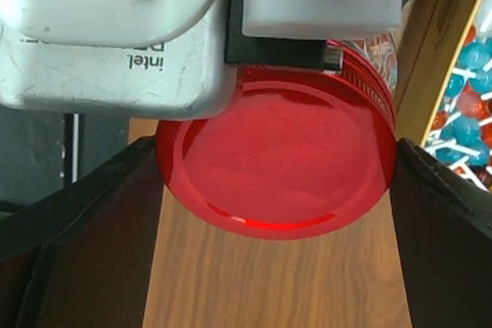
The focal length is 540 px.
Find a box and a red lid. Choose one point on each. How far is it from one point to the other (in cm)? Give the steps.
Box: at (440, 19), depth ≈ 24.4 cm
Red lid: at (293, 164), depth ≈ 14.0 cm
Offset across the image ≈ 8.5 cm
Depth offset = 24.4 - 14.0 = 10.4 cm
Distance = sqrt(offset across the image^2 + depth offset^2) = sqrt(8.5^2 + 10.4^2) = 13.4 cm
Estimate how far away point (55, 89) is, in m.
0.09
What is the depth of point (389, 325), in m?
0.36
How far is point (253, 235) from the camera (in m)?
0.15
